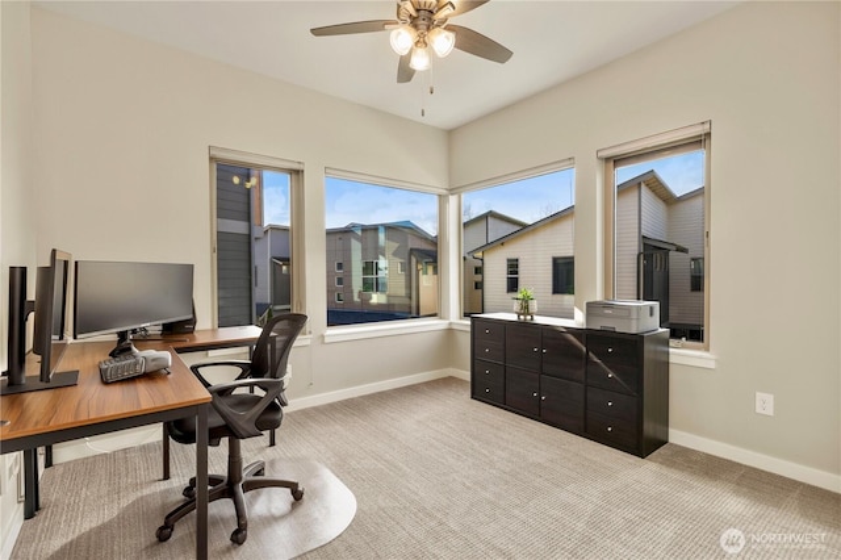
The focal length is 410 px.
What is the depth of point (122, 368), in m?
1.727
